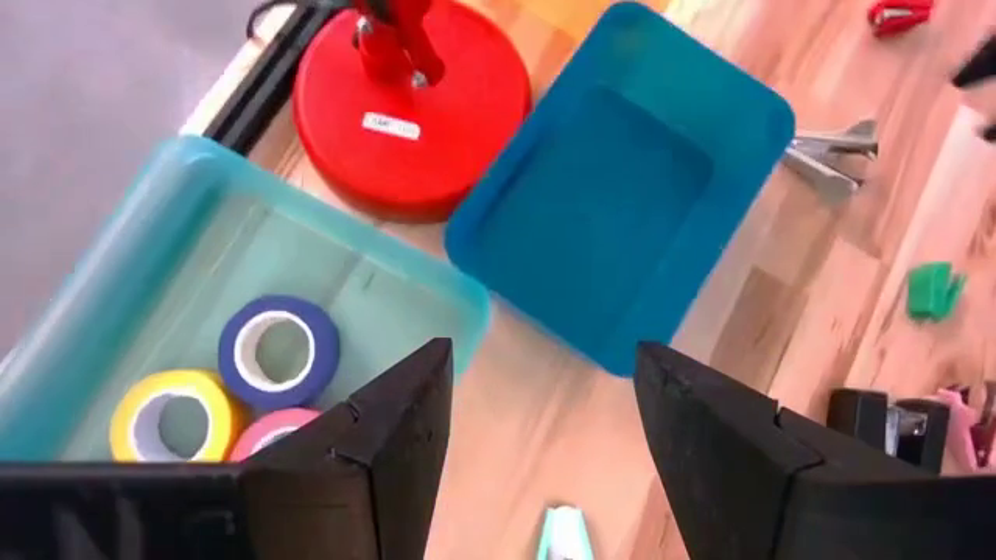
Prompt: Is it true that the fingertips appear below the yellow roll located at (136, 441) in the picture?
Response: No

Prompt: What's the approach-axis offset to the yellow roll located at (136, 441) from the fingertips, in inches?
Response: 4.7 inches

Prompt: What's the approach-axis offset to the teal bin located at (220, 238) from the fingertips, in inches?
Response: 7.8 inches

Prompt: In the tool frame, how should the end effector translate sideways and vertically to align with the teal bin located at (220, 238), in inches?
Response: Left by 7.2 inches / down by 0.9 inches

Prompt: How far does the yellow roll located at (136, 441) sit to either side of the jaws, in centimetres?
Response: Left by 20.2 centimetres

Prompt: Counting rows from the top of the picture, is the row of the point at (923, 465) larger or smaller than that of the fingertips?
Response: Larger

